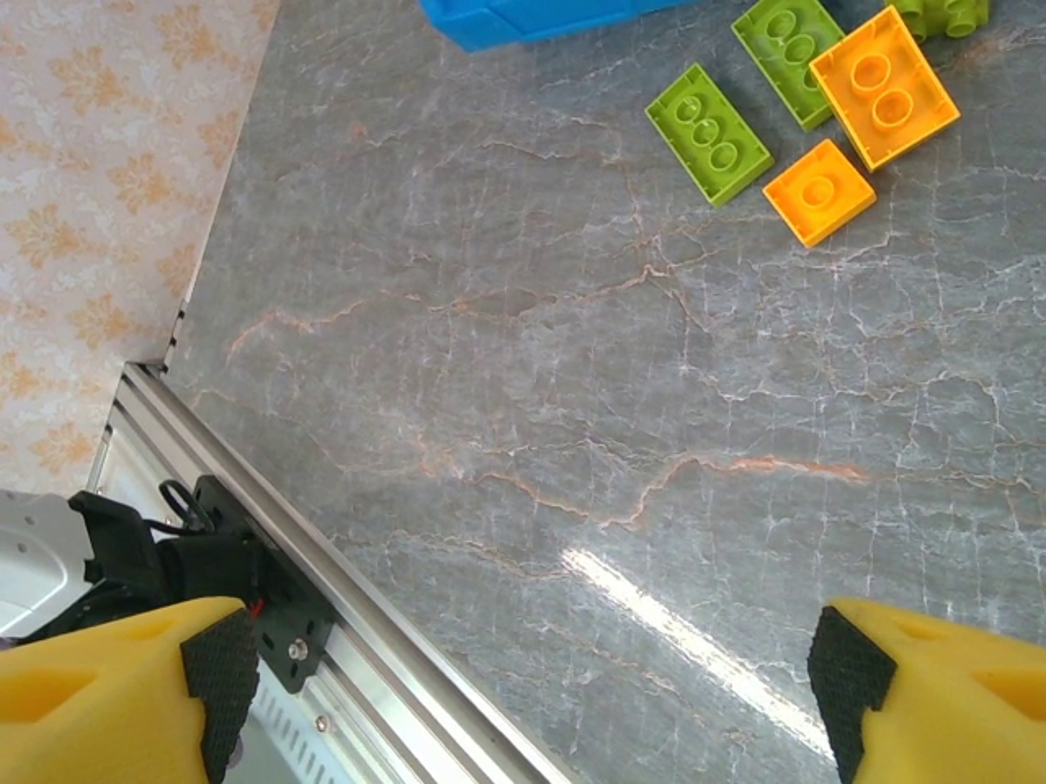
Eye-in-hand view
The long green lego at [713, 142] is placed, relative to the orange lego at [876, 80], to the left in this shot.
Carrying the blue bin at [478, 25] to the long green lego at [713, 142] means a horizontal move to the right in the frame.
